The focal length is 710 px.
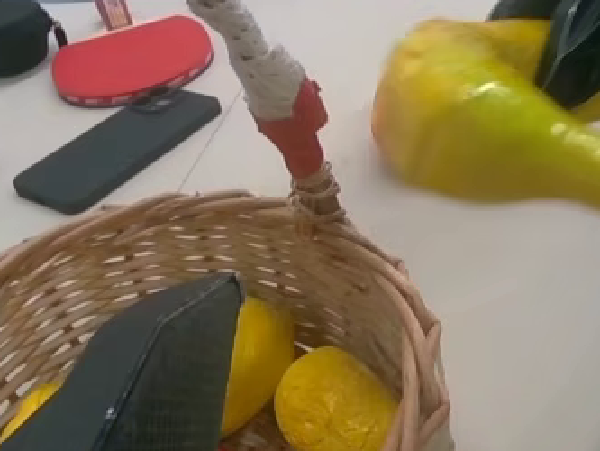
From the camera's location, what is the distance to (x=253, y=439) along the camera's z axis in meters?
0.312

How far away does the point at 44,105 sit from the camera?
72.0 centimetres

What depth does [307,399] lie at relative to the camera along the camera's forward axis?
10.74 inches

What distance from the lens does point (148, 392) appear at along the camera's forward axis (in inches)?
2.82

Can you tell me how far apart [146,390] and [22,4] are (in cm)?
82.7

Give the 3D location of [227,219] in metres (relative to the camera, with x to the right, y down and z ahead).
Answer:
(-0.030, -0.002, 0.313)

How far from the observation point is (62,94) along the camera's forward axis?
0.712 meters

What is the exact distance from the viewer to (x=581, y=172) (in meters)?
0.152

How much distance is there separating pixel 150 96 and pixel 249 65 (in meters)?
0.511

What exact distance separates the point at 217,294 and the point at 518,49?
128 mm

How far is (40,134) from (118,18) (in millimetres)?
215

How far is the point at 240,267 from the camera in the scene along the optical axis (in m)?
0.326

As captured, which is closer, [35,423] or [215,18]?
[35,423]

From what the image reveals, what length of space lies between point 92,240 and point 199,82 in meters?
0.402

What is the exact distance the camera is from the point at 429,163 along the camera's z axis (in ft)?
0.579

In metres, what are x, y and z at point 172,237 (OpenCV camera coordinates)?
(-0.055, 0.006, 0.326)

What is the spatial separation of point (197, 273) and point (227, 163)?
0.239 m

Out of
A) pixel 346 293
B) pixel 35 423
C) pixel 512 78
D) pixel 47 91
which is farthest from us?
pixel 47 91

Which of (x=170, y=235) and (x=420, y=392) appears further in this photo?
(x=170, y=235)

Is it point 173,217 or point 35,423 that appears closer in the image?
point 35,423

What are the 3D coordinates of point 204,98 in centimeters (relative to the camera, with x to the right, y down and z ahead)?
(-8.2, -11.2, 65.3)

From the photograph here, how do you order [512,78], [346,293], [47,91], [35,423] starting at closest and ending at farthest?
[35,423]
[512,78]
[346,293]
[47,91]

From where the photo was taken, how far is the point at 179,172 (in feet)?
1.866
